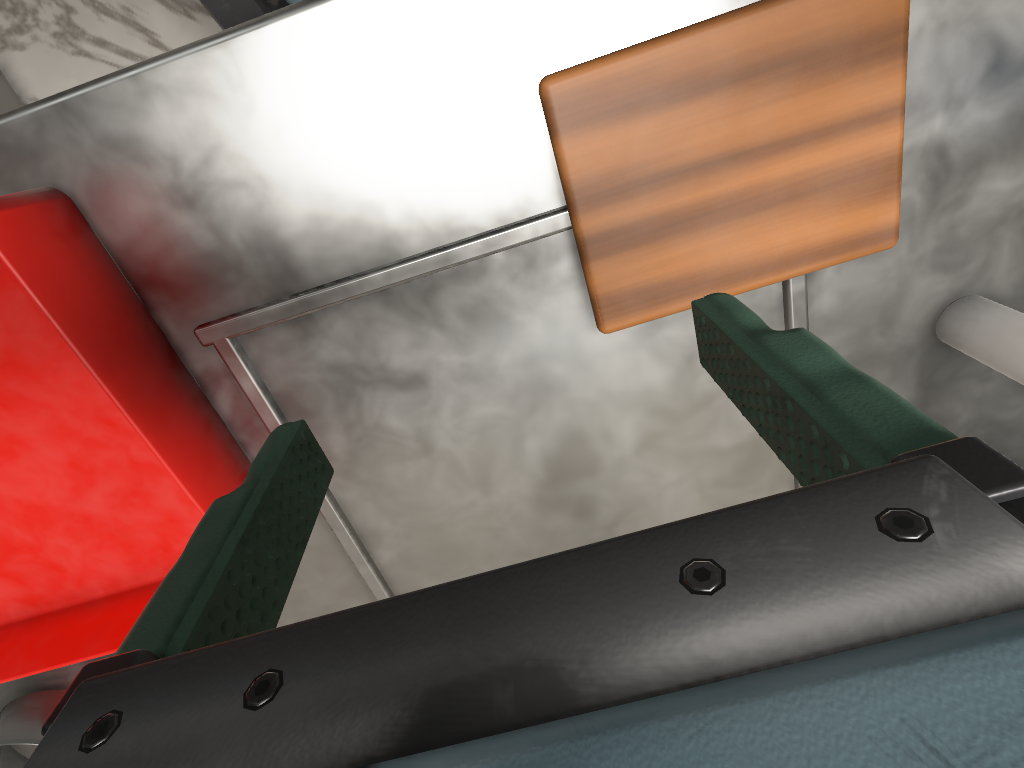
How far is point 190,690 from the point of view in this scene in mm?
64

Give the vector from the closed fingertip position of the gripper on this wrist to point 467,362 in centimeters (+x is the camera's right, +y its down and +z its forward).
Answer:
(-3.7, -2.1, 33.6)

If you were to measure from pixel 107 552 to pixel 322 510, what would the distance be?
0.773 feet

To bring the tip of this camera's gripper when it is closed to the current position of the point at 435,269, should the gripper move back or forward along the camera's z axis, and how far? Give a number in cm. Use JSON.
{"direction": "forward", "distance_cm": 28.3}

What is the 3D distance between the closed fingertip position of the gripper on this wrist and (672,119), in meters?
0.314

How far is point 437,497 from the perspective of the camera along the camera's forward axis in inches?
22.07

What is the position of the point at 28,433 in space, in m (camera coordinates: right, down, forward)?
(-0.440, 0.045, 0.491)

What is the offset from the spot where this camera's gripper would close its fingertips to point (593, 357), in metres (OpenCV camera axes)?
(0.078, -0.026, 0.341)

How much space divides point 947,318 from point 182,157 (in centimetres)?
64.7

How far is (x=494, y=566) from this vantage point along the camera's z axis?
0.613 m

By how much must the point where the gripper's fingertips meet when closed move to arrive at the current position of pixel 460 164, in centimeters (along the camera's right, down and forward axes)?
(-3.6, -16.8, 25.6)

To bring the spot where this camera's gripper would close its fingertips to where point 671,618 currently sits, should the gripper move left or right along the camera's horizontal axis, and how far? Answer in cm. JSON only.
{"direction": "right", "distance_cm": 1.9}

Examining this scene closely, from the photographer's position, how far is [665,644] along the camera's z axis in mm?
52

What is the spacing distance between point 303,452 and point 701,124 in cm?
36.2

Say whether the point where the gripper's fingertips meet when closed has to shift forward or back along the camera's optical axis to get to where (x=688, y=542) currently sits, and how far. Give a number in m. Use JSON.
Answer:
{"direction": "back", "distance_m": 0.092}

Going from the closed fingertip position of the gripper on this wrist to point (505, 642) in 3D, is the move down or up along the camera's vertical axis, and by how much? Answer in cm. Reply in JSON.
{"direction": "down", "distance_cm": 2.5}

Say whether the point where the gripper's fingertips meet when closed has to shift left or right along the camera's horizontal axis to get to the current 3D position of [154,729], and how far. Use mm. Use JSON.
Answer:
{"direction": "left", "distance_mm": 37}

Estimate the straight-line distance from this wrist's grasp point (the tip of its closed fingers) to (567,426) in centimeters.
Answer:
38.2

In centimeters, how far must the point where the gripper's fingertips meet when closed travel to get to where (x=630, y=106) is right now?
30.4

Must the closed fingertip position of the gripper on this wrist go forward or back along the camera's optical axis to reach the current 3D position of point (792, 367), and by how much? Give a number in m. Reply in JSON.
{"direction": "back", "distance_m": 0.049}
